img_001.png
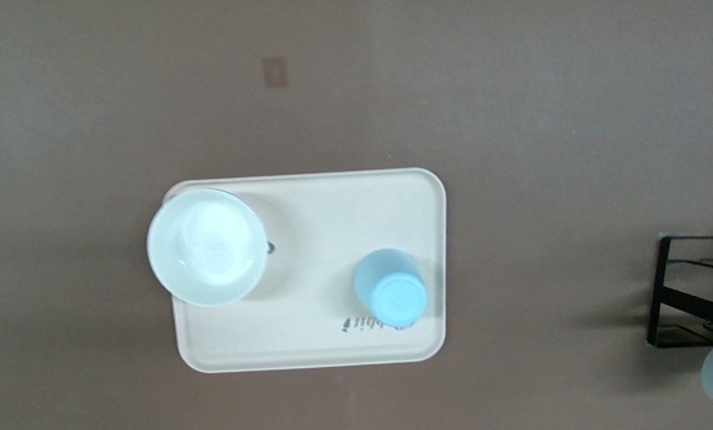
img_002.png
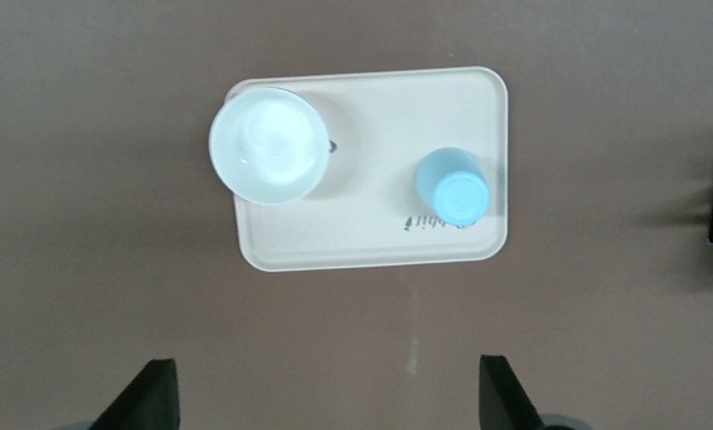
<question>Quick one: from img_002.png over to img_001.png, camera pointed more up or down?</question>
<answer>up</answer>
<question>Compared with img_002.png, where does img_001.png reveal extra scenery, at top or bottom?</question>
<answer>top</answer>
